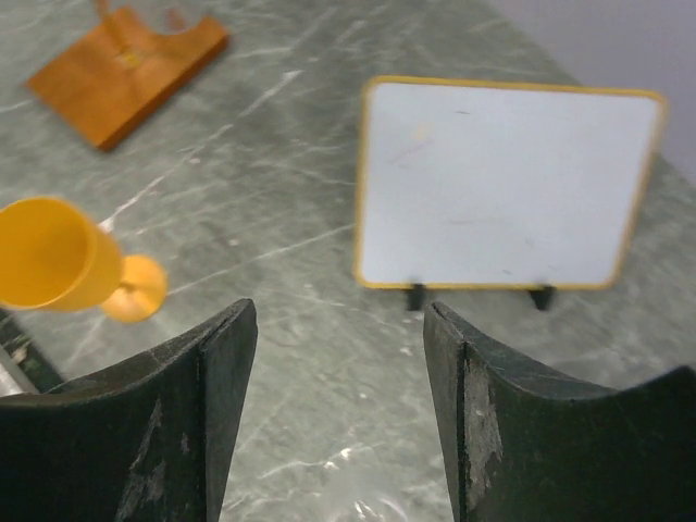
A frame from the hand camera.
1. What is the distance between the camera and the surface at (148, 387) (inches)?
2.8 inches
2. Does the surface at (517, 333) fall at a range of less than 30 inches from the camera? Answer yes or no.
yes
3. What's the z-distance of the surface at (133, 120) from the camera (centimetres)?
49.1 centimetres
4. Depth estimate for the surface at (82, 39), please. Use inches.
19.8 inches
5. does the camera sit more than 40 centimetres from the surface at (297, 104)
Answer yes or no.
yes
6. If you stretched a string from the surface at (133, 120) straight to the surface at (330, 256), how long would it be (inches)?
10.9 inches
